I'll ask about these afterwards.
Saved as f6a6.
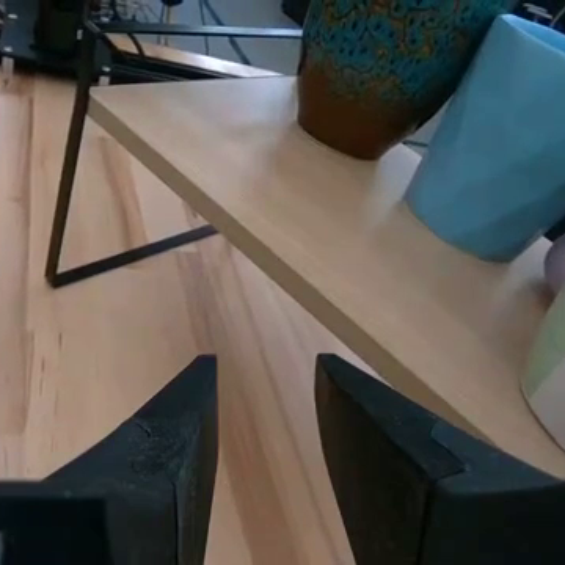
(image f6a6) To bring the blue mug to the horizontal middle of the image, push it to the left.
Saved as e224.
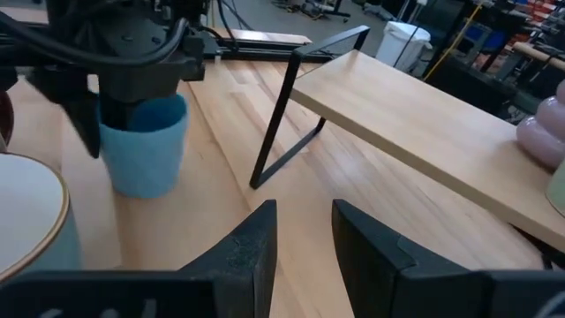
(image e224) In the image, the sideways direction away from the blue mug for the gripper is right.
